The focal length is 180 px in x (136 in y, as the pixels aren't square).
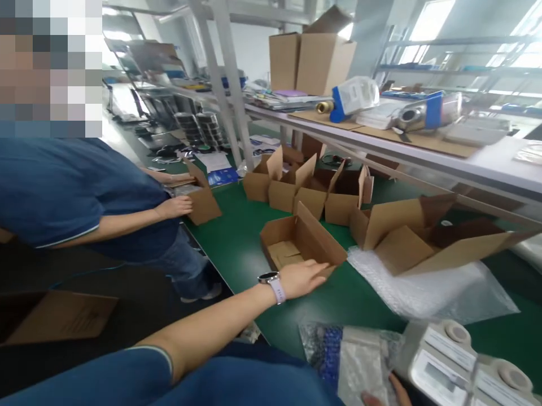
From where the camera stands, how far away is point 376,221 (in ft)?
1.56

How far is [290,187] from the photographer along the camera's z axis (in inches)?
26.32

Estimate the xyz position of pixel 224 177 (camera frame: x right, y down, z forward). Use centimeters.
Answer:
(-27.0, -20.4, 108.3)

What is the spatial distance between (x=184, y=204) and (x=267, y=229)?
296mm

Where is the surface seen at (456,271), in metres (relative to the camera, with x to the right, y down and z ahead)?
(0.582, 0.286, 0.497)

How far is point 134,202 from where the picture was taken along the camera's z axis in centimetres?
58.6

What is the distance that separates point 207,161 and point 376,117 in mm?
1042

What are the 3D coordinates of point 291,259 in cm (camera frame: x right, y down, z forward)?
(7.0, 25.1, 58.2)

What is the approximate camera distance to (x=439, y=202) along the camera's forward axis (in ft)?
1.41

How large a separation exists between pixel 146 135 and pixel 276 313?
190.6cm

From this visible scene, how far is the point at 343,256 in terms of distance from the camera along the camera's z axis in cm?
35.9

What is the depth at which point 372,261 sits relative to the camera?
55.1 centimetres

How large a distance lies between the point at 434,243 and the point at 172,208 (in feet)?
3.51

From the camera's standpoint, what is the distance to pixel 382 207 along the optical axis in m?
0.44

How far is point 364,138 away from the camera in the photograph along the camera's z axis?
1.241 ft

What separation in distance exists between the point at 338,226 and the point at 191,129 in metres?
1.26

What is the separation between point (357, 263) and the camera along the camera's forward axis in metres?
0.56

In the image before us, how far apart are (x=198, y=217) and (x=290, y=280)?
51.7 centimetres
